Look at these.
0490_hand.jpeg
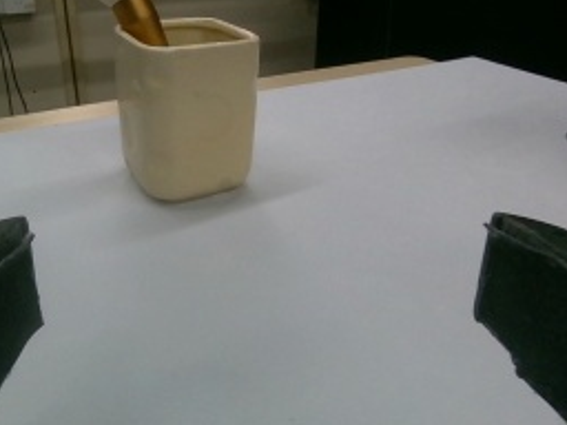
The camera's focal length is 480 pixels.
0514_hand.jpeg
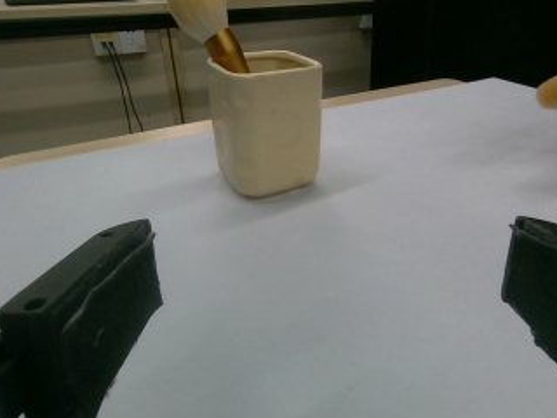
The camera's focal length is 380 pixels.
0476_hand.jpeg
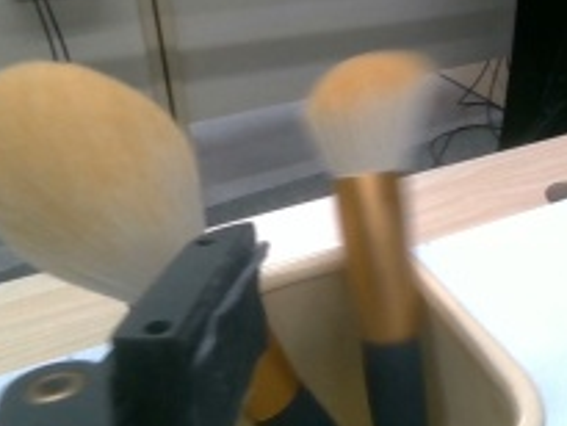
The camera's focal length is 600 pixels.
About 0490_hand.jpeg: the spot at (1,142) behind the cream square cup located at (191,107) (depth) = 93 mm.
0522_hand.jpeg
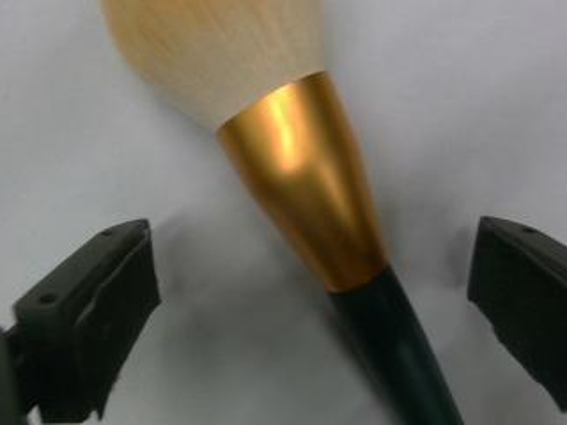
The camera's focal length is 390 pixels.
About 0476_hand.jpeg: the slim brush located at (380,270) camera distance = 157 mm.
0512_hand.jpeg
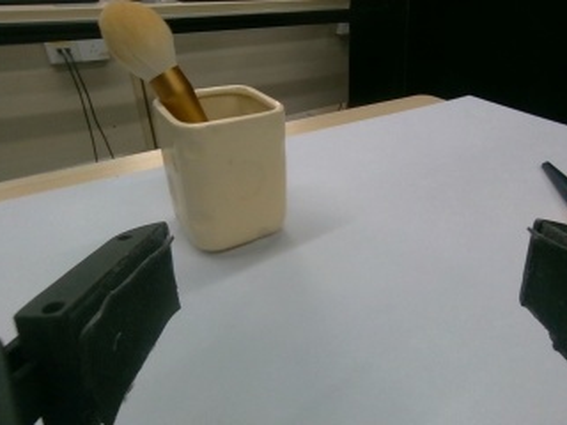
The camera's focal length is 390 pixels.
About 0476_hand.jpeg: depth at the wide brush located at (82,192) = 116 mm.
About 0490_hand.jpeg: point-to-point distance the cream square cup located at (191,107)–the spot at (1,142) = 212 mm.
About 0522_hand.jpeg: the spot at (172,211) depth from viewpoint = 104 mm.
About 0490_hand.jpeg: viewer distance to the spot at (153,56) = 271 mm.
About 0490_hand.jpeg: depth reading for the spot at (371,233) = 327 mm.
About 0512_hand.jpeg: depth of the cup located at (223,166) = 272 mm.
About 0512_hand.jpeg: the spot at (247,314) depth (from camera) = 260 mm.
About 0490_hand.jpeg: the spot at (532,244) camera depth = 86 mm.
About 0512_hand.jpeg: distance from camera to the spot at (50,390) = 63 mm.
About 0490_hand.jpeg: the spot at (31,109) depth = 1387 mm.
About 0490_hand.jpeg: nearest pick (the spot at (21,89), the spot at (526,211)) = The spot at (526,211).
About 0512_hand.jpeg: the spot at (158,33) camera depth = 265 mm.
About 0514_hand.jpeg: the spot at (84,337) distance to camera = 65 mm.
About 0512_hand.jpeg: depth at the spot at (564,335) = 77 mm.
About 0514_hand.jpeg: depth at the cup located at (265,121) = 298 mm.
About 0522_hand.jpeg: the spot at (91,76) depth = 102 mm.
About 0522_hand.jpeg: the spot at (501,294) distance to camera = 79 mm.
